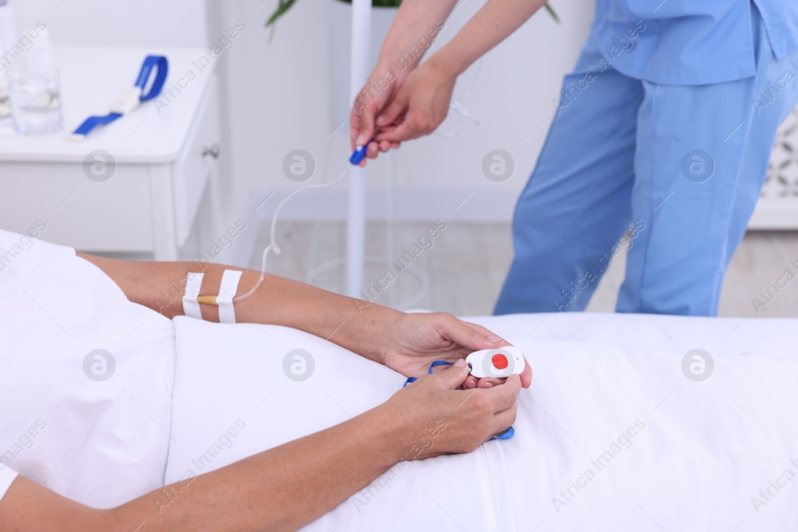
<question>Okay, the drinking glass of water at (36, 102) versus the white medical tape strip at (227, 295): which one's closer to the camera?</question>
<answer>the white medical tape strip</answer>
<question>Width of the white medical tape strip at (227, 295) please.</question>
<answer>0.02 metres</answer>
<question>How wide must the gripper open to fit around the drinking glass of water at (36, 102)?</question>
<answer>0.07 metres</answer>
